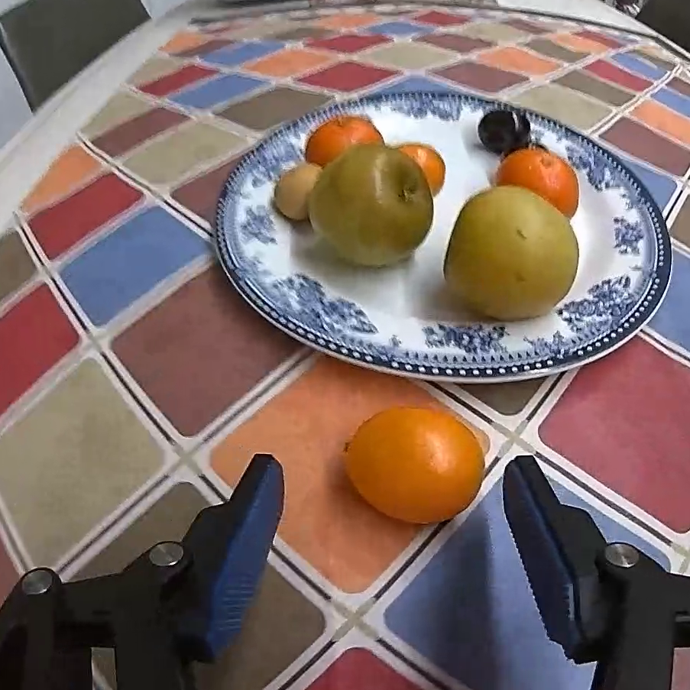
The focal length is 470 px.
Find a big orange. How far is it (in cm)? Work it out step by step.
Location: (413, 461)
Opposite edges: (361, 425), (471, 500)
Span in the image = √((471 − 361)² + (500 − 425)²) = 133 px
Real span ≈ 3.6 cm
Depth = focal length × real span ÷ span in the image = 470 × 3.6 ÷ 133 = 12.7 cm
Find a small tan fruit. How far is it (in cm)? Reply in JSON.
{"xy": [293, 186], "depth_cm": 19.7}
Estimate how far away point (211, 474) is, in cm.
14.1
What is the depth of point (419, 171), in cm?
17.6
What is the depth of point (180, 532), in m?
0.129
